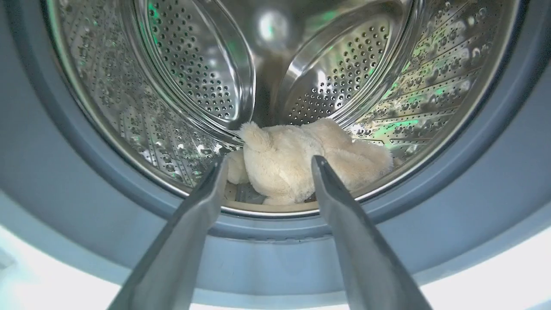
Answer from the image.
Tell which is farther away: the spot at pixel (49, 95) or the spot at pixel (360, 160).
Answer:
the spot at pixel (360, 160)
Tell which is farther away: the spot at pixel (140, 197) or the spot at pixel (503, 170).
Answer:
the spot at pixel (140, 197)
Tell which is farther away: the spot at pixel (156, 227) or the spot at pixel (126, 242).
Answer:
the spot at pixel (156, 227)
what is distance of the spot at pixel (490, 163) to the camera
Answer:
14.1 centimetres
